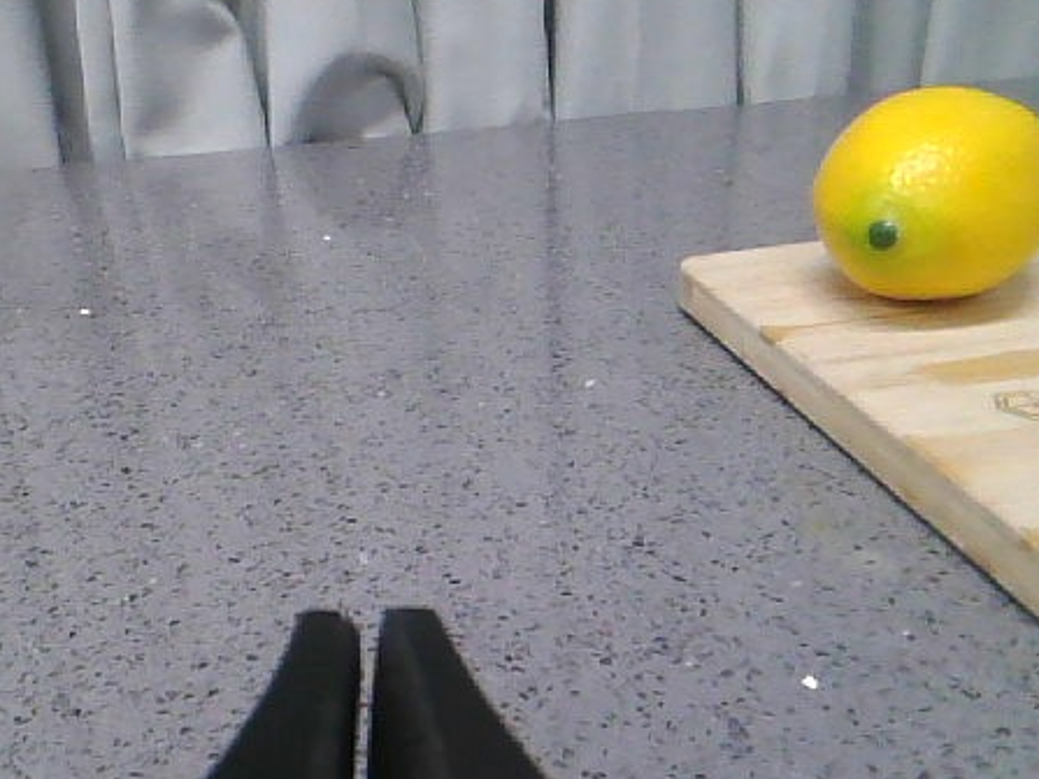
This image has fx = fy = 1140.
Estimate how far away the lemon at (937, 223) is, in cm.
34.6
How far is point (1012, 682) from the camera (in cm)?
22.7
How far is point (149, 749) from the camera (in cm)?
22.8
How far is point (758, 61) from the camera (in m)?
0.735
